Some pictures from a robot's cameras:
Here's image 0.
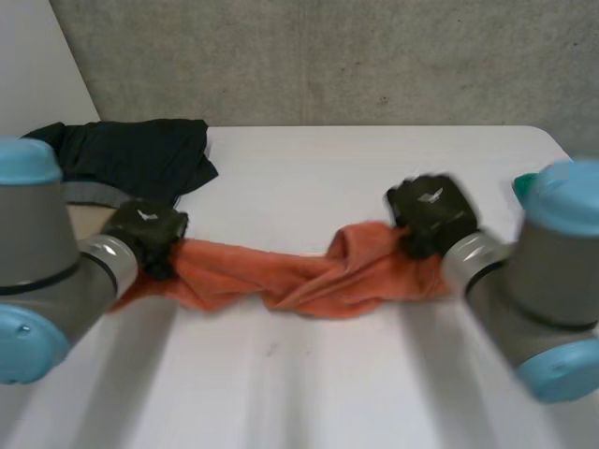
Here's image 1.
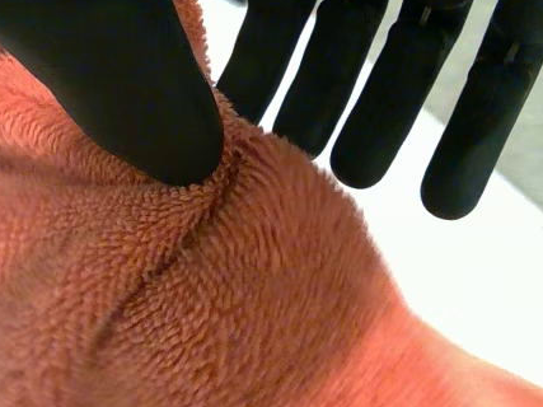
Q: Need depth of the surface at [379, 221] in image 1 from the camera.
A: about 399 mm
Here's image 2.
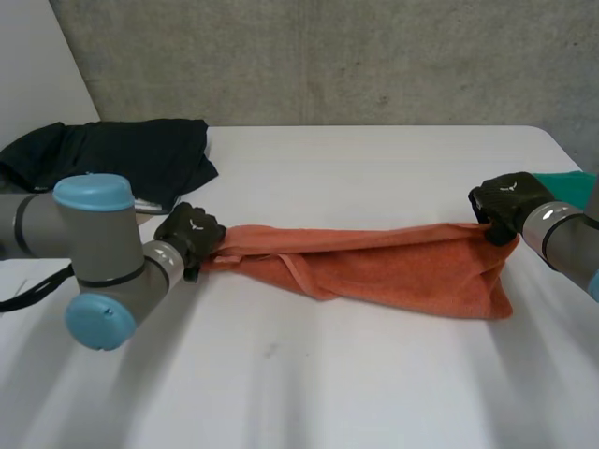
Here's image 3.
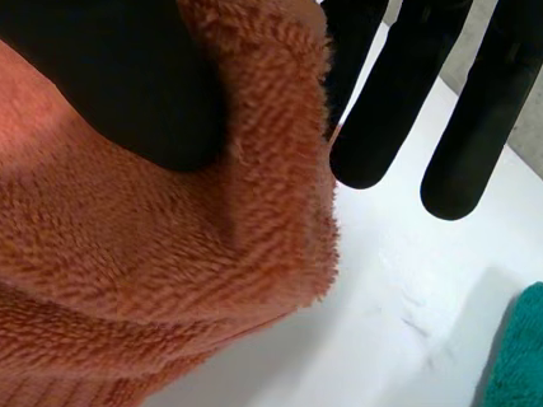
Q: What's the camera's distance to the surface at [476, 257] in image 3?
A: about 350 mm
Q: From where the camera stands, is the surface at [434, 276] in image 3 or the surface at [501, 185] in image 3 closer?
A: the surface at [434, 276] in image 3
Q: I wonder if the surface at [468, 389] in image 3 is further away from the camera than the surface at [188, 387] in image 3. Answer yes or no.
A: yes
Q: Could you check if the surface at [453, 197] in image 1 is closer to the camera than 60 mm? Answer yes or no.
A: no
